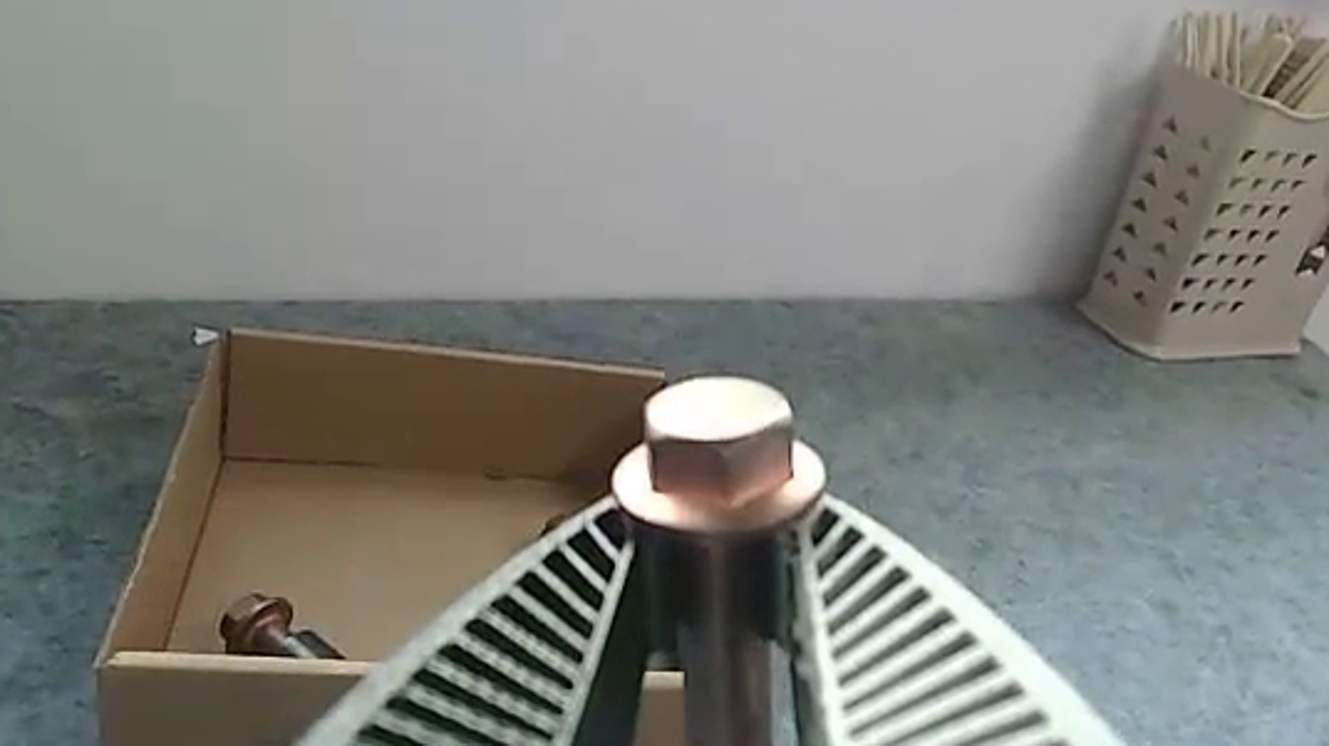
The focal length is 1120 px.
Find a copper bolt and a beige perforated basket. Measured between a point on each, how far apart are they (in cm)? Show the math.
Copper bolt: pixel (717, 667), depth ≈ 12.5 cm
Beige perforated basket: pixel (1253, 184), depth ≈ 61.1 cm
Difference in the image plane ≈ 31.3 cm
Depth difference = 61.1 - 12.5 = 48.6 cm
Total distance = √(difference in the image plane² + depth difference²) = √(31.3² + 48.6²) = 57.8 cm
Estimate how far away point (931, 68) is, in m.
0.569
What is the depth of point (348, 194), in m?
0.477
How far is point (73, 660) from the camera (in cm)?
30.8
